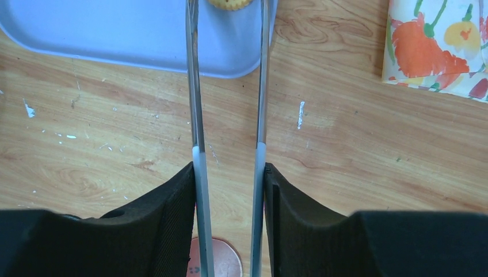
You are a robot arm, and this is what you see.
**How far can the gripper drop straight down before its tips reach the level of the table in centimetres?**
9

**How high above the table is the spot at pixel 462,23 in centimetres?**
3

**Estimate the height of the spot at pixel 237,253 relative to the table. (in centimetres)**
0

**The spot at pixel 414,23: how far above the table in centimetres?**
3

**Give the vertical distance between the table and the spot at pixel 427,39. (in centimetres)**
3

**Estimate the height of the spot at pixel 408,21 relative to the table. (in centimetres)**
3

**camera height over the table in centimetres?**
22

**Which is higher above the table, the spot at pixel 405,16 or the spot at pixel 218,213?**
spot at pixel 405,16

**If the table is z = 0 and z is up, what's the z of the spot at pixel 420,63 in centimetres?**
4

